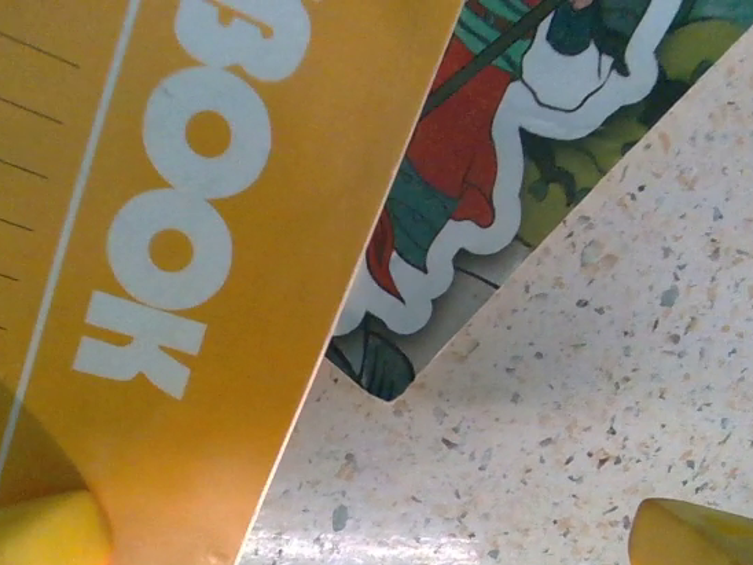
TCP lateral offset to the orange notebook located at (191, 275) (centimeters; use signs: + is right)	-3
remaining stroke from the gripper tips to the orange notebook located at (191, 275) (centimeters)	1
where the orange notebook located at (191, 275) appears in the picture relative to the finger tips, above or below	above
